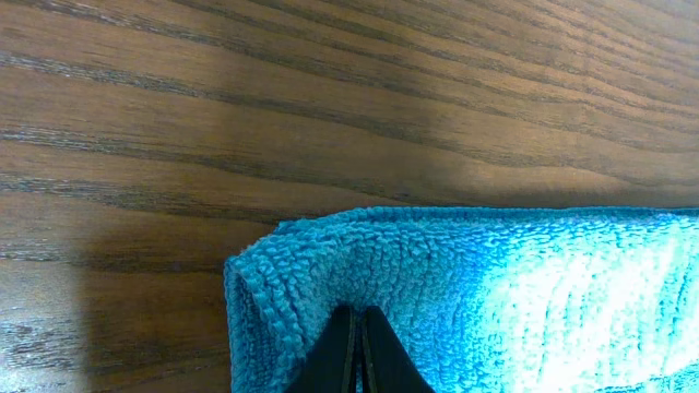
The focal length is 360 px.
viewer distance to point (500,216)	5 inches
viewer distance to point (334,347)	3 inches
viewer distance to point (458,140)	5 inches
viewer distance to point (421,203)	4 inches
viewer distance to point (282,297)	3 inches
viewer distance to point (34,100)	3 inches
